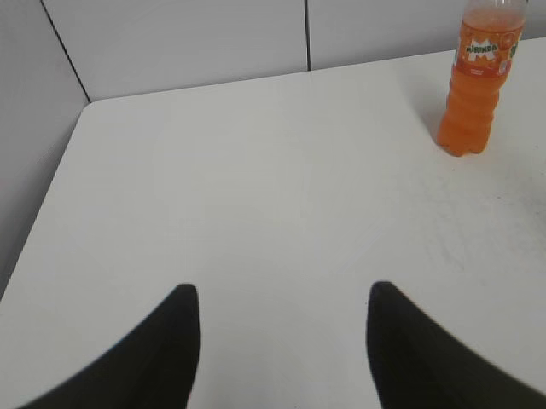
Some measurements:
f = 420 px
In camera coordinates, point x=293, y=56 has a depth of 73 cm.
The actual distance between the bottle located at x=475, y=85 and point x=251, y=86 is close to 37 cm.
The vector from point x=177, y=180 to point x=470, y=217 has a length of 36 cm.
